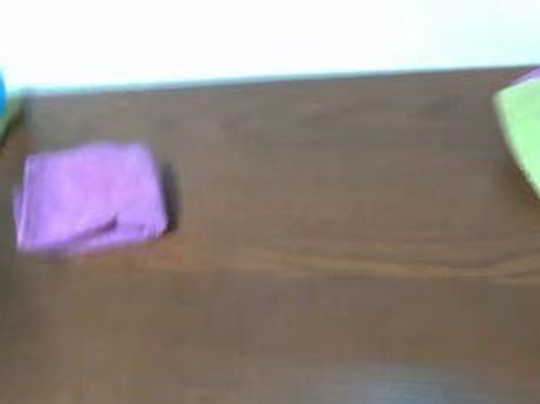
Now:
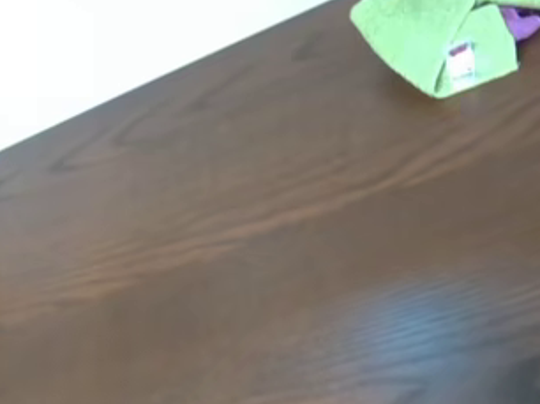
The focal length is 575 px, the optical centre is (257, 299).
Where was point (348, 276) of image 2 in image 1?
[412, 348]
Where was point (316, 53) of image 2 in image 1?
[447, 116]
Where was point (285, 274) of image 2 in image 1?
[351, 321]
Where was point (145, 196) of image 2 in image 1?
[238, 190]
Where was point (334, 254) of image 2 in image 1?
[405, 322]
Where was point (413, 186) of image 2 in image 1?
[502, 286]
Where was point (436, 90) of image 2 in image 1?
out of view
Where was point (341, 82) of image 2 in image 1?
[463, 154]
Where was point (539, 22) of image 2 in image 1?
out of view
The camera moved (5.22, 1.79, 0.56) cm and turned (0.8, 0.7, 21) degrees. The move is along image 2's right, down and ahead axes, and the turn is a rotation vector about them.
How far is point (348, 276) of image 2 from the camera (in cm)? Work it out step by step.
In image 1: (412, 348)
Lens distortion: small
Without the rotation = (412, 348) rotated by (-0.8, -0.7, -21) degrees = (413, 298)
Disparity in x = 413 - 348 = 65 px
Pixels from centre = 413 - 257 = 156 px
Depth = (focal length × move right - pixels from centre × move ahead) / disparity = (575 × 5.22 - 156 × 0.56) / 65 = (3001.5 - 87.36) / 65 = 2914.14 / 65 = 44.8 cm
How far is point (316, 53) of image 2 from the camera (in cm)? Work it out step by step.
In image 1: (447, 116)
Lens distortion: small
Without the rotation = (447, 116) rotated by (-0.8, -0.7, -21) degrees = (362, 71)
Disparity in x = 362 - 316 = 46 px
Pixels from centre = 362 - 257 = 105 px
Depth = (focal length × move right - pixels from centre × move ahead) / disparity = (575 × 5.22 - 105 × 0.56) / 46 = (3001.5 - 58.8) / 46 = 2942.7 / 46 = 64.0 cm
